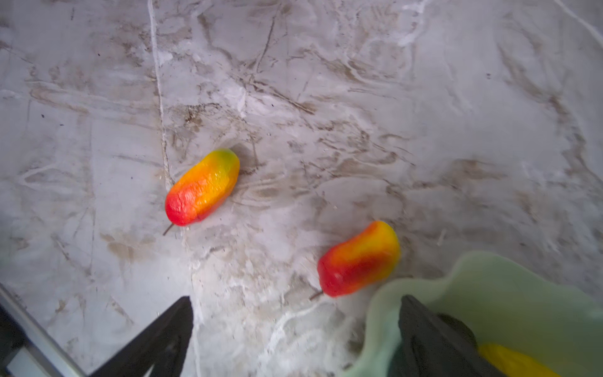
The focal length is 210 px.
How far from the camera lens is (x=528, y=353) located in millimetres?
171

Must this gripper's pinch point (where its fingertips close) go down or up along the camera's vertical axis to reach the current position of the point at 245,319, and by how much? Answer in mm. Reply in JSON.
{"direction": "down", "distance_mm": 71}

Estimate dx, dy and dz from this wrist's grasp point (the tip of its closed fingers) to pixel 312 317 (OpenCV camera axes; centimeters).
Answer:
(1.6, 6.8, 11.1)

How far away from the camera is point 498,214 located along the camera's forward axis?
216 mm

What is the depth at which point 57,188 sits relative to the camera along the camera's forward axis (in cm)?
22.8

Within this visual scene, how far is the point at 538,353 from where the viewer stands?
0.551 feet

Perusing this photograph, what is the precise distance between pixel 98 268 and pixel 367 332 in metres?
0.262

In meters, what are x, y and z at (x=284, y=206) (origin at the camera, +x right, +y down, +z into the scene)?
(-0.013, 0.020, 0.221)

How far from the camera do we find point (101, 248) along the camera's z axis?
218 millimetres

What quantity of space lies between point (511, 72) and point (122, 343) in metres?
0.489

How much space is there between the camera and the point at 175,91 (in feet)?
0.795

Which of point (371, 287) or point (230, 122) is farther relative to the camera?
point (230, 122)

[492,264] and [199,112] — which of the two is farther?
[199,112]

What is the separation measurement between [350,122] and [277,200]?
0.112 m

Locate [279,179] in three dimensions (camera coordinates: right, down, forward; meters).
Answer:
(-0.019, -0.007, 0.225)

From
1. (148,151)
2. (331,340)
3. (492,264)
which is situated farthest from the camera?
(148,151)

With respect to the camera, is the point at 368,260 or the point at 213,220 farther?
the point at 213,220

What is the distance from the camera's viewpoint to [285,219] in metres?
0.219

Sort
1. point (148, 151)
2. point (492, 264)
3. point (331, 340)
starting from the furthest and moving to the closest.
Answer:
point (148, 151), point (331, 340), point (492, 264)

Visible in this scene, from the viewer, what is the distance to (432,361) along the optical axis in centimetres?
7.5

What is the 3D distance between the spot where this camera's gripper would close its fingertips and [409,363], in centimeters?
5.2

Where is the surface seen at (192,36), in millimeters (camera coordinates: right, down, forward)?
(-124, -168, 252)

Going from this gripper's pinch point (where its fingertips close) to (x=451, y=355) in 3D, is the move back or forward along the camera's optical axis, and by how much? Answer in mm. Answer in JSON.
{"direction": "back", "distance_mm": 30}

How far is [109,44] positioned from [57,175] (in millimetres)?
155

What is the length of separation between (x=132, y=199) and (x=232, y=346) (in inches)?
6.88

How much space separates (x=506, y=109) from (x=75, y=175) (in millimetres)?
478

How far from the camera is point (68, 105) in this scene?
0.242 metres
